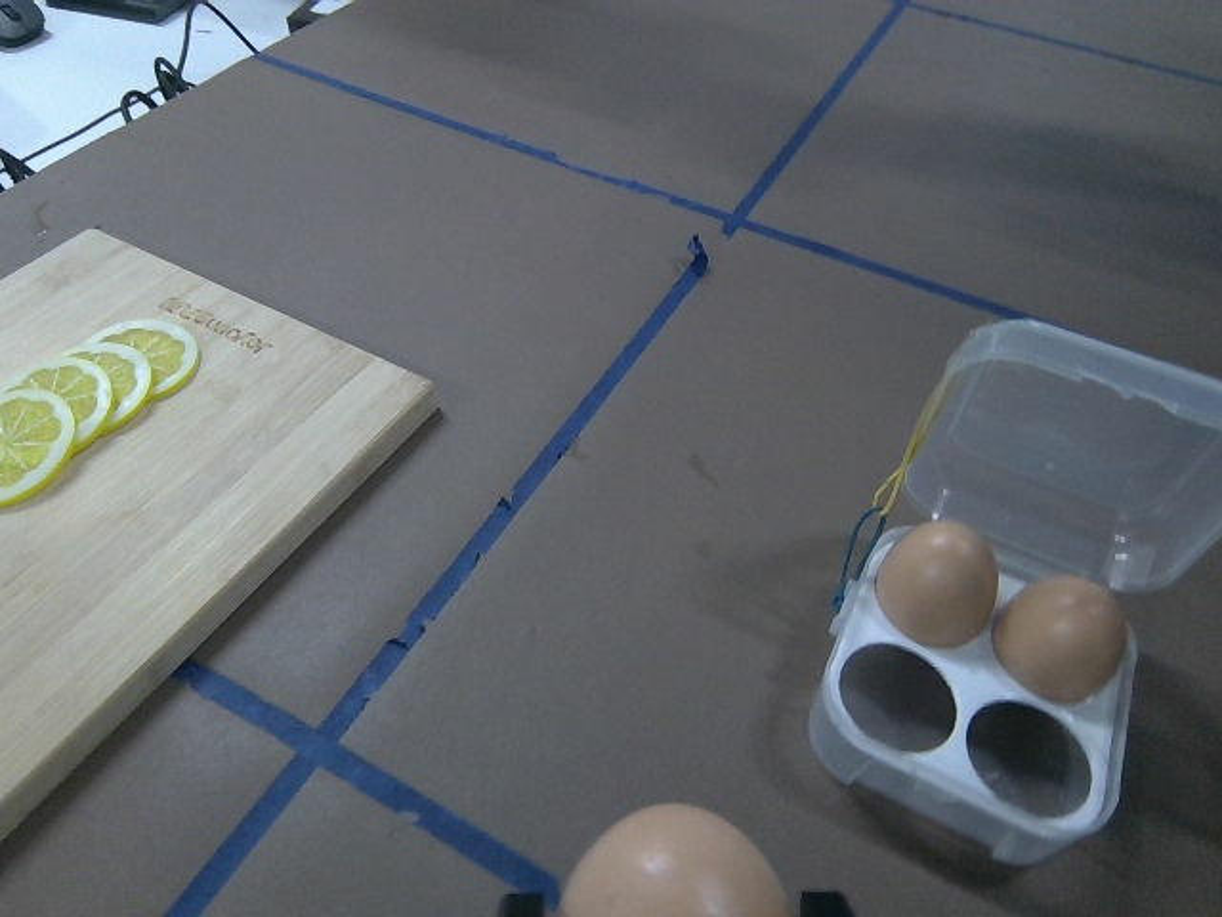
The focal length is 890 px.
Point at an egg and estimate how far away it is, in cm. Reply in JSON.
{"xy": [673, 860], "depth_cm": 15.2}
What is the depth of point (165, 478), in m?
0.386
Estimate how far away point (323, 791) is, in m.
0.315
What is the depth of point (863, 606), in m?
0.339
